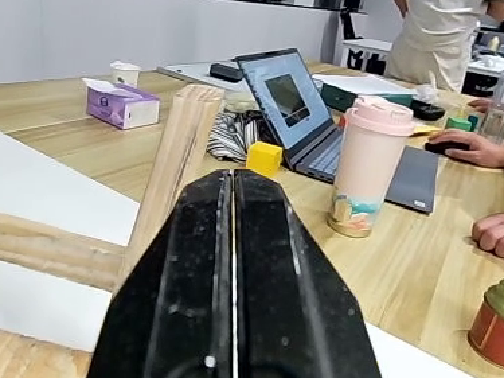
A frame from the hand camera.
Query: Picture-wise, does getting the wooden bar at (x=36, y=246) to the cup require moving it down or up?
Result: up
Query: Would the cup be too wide for fingers opened to 10 cm?
Result: no
Query: Using the laptop as the anchor, say whether the wooden bar is right or left of it in the image.
Result: left
Query: In comparison to the wooden bar, how is the cup placed relative to the camera: closer or farther?
Result: farther
Query: Someone wants to drag the cup to the wooden bar. Do they drag it right or left in the picture?
Result: left
Query: Using the laptop as the baseline, is the cup closer to the camera or farther from it?
Result: closer
Query: In image coordinates, must the wooden bar move up or down to reach the laptop?
Result: up
